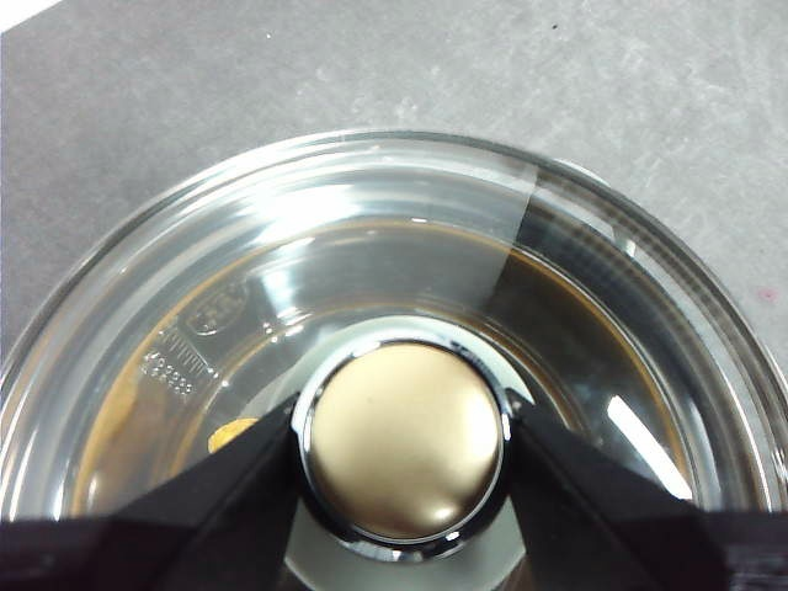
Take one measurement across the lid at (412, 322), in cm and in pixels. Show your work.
Actual size ≈ 21.2 cm
Opposite edges: (28, 327), (740, 318)
Apparent size = √((740 - 28)² + (327 - 318)²) = 712 px
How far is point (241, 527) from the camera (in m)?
0.094
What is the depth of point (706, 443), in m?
0.173
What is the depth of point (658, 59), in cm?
44.4
